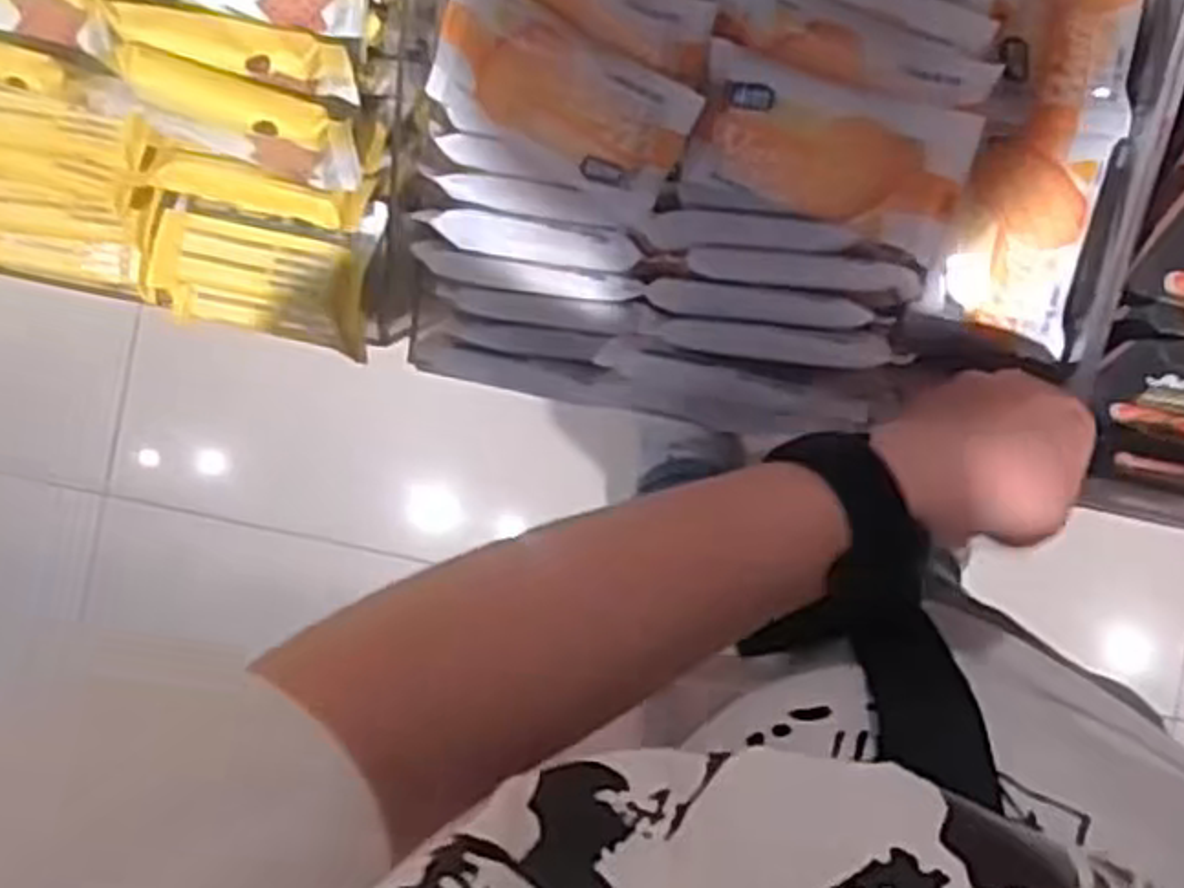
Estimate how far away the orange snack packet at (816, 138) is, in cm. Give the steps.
Edges: (700, 117), (961, 193)
True span ≈ 10.9 cm
Span in the image = sqrt((961 - 700)^2 + (193 - 117)^2) = 272 px
Focal length ≈ 1190 px
Depth = focal length * true span / span in the image = 1190 * 10.9 / 272 = 47.7 cm
